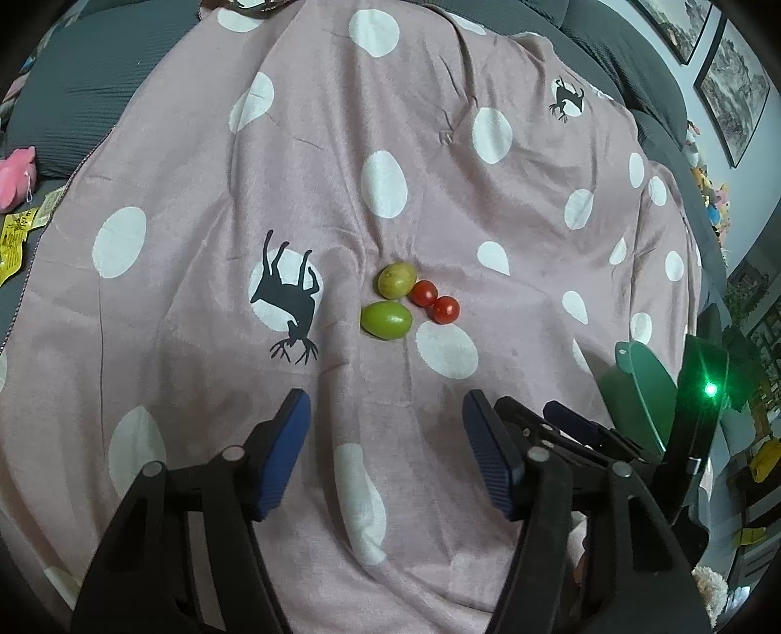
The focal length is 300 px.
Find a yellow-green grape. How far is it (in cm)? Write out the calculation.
Position in the image: (386, 320)
Edge pixels: (386, 301), (386, 339)
Size in pixels = 339 − 301 = 38 px
True size ≈ 3.3 cm
Depth = focal length × true size / size in pixels = 300 × 3.3 / 38 = 26.1 cm
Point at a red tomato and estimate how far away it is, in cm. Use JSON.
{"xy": [445, 309], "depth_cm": 29.4}
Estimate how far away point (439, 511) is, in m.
0.166
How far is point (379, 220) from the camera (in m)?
0.289
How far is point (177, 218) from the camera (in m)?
0.199
